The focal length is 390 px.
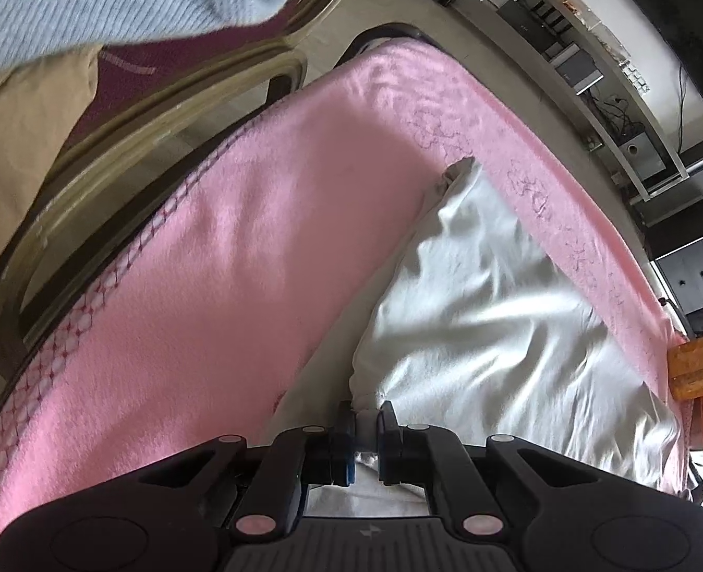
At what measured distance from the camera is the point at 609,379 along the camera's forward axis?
11.44 inches

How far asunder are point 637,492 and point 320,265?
0.521 ft

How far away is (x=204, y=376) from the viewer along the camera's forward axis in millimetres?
140

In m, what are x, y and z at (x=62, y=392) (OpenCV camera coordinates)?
(-0.106, 0.035, 0.109)

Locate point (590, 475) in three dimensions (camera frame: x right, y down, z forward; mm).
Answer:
(53, 41, 66)

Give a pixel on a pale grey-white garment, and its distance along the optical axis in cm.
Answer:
(483,328), 21.2 cm

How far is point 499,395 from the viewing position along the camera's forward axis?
0.205 m

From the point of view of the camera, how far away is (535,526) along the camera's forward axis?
52 mm

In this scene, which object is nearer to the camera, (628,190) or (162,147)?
(162,147)

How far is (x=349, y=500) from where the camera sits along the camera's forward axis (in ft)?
0.469

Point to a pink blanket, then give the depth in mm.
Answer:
[202, 275], 156 mm

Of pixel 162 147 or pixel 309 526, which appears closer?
pixel 309 526

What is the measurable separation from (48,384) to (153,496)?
0.282 ft

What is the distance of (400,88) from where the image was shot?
11.61 inches

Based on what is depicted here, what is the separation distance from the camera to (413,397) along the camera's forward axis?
17.0cm

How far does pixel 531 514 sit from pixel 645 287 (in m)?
0.523

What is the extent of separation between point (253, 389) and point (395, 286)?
80 mm

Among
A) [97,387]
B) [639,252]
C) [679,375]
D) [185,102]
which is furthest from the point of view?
[639,252]

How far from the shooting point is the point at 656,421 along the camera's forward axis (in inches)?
12.10
